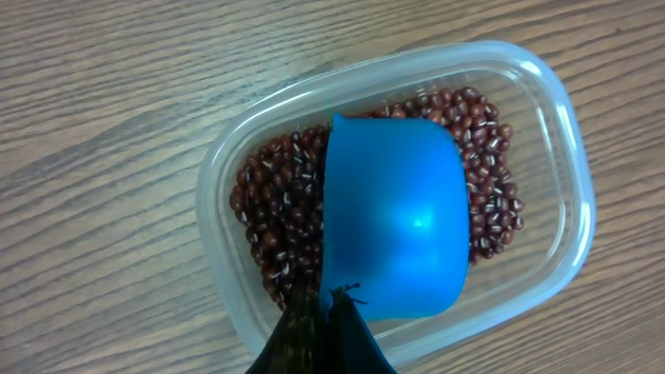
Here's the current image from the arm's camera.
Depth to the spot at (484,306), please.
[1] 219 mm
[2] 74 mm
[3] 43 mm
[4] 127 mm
1
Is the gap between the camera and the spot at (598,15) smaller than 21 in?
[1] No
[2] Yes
2
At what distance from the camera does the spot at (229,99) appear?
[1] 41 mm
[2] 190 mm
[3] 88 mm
2
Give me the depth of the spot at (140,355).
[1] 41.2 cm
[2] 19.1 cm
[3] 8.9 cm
2
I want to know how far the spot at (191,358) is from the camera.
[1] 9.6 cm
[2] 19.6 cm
2
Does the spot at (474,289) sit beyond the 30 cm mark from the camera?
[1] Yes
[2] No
2
